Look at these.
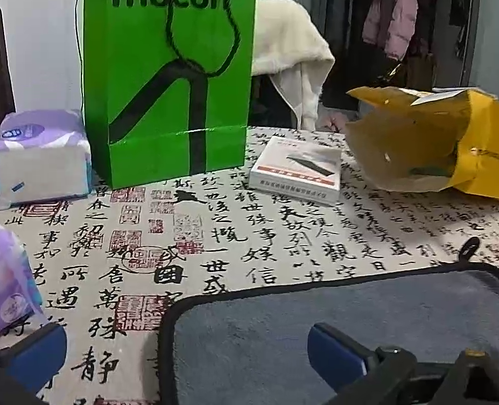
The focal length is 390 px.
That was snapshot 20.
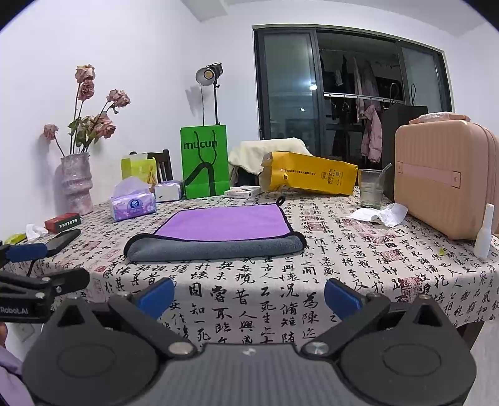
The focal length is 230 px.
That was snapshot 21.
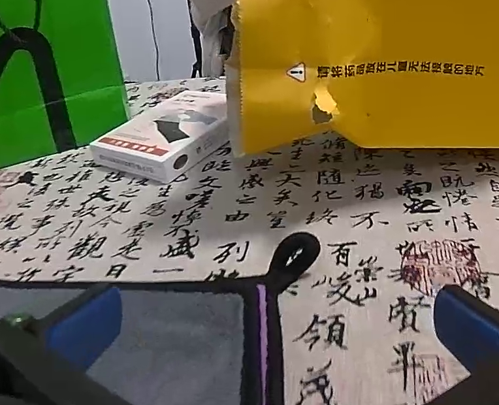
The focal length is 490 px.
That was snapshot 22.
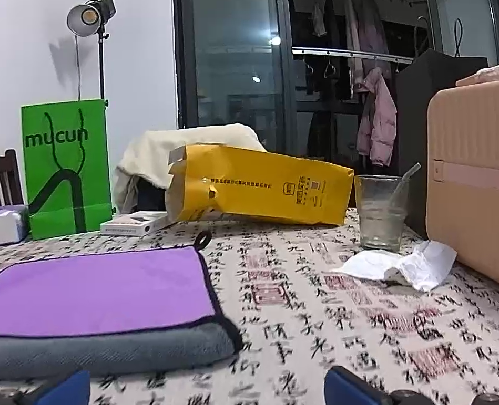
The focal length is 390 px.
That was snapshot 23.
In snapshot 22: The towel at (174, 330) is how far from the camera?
Maybe 223 mm.
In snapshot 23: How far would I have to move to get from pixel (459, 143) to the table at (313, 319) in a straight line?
About 309 mm.
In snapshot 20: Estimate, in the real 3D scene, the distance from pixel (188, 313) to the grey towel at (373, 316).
Looks like 125 mm.
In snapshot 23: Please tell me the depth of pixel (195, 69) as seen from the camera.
It's 2280 mm away.
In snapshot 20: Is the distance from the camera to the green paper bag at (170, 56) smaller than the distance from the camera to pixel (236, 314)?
Nope.
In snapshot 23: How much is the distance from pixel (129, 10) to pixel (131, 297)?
Close to 2139 mm.
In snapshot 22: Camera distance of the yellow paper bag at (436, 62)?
It's roughly 265 mm from the lens.
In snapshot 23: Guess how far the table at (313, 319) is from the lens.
Close to 326 mm.
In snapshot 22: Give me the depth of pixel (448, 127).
About 287 mm from the camera.
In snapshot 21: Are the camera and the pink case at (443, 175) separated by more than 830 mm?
Nope.
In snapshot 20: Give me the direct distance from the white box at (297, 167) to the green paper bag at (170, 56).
Around 184 mm.
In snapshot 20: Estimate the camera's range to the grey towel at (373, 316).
Depth: 250 mm.
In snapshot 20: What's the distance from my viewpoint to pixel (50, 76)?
1373 mm from the camera.
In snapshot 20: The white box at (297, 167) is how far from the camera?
Depth: 438 mm.
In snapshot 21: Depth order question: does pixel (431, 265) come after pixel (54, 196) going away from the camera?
Nope.
